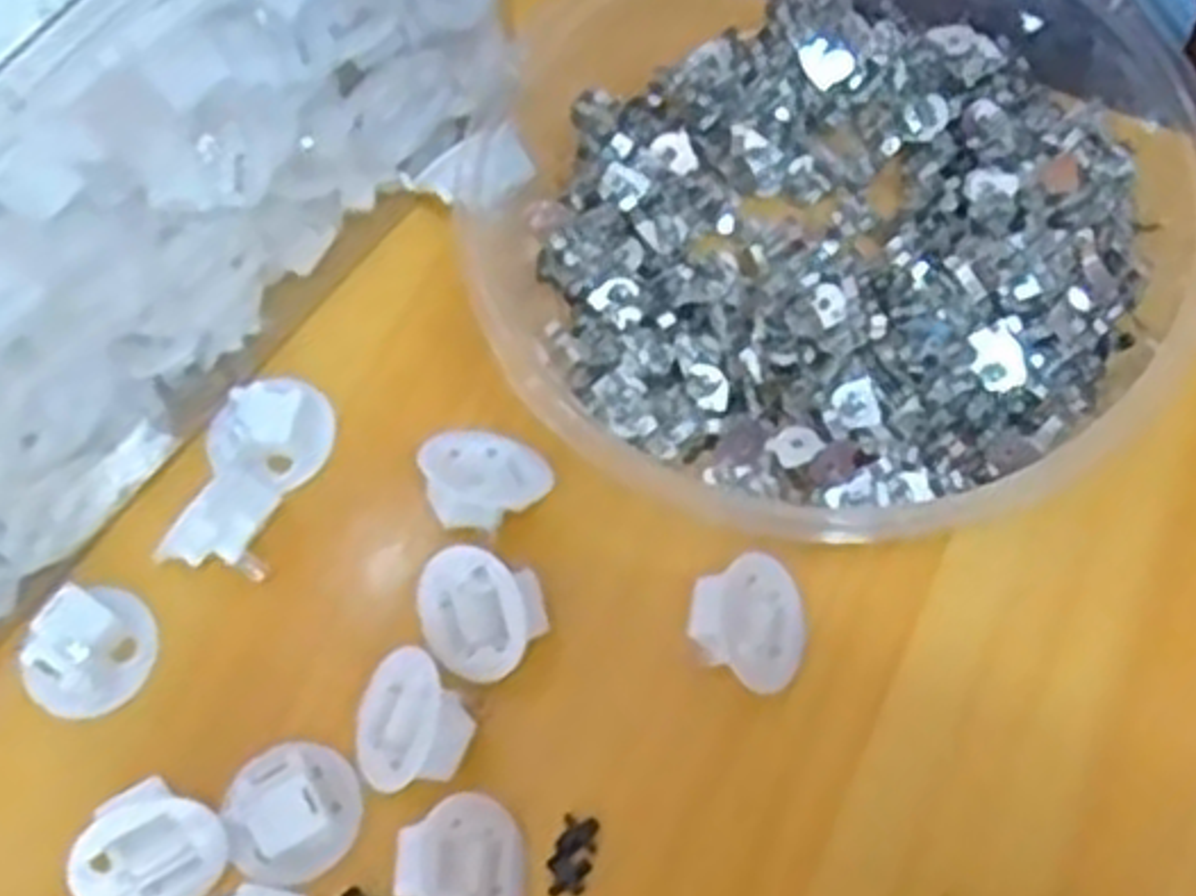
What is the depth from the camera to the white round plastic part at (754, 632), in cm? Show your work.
Opposite edges: (755, 551), (756, 695)
Actual span across the line of sight ≈ 3.5 cm
Span in pixels = √((756 - 755)² + (695 - 551)²) = 144 px
Focal length ≈ 1460 px
Depth = focal length × actual span / span in pixels = 1460 × 3.5 / 144 = 35.5 cm
